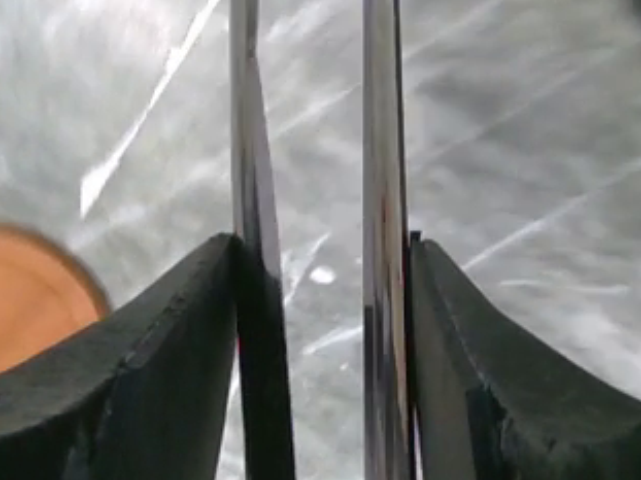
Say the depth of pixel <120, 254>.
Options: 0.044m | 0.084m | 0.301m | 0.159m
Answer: 0.301m
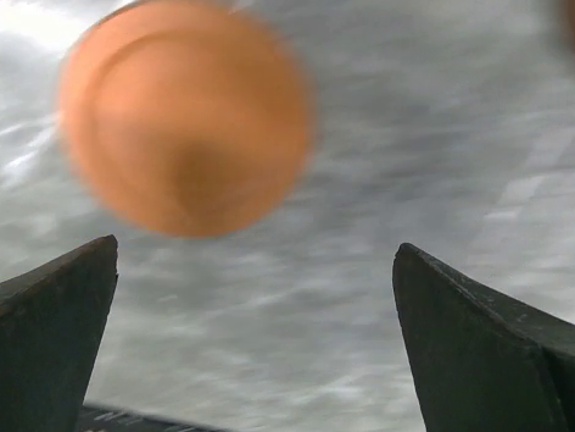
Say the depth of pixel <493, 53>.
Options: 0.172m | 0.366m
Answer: 0.172m
